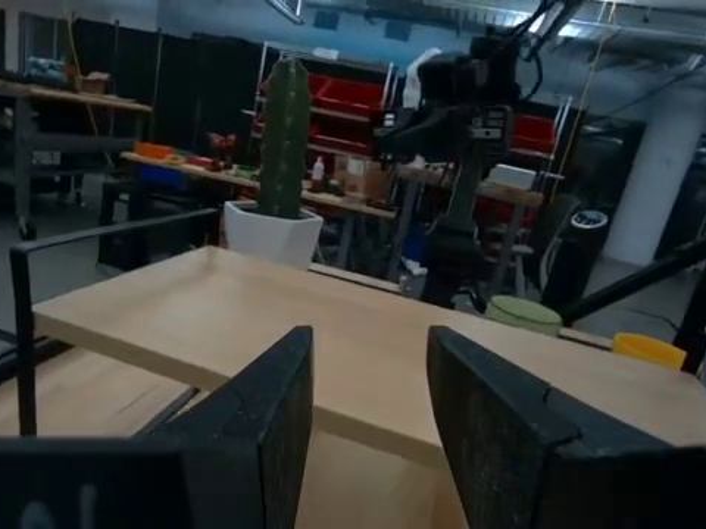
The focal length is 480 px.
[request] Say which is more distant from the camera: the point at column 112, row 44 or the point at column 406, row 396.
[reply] The point at column 112, row 44
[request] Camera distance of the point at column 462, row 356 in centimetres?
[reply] 8.8 centimetres
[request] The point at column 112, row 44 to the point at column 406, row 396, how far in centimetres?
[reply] 520.8 centimetres
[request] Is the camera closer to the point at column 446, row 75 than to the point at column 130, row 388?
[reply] Nope
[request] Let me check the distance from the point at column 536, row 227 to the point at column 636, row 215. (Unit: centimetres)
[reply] 186.1 centimetres
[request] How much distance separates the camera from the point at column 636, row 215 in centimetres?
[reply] 430.2 centimetres
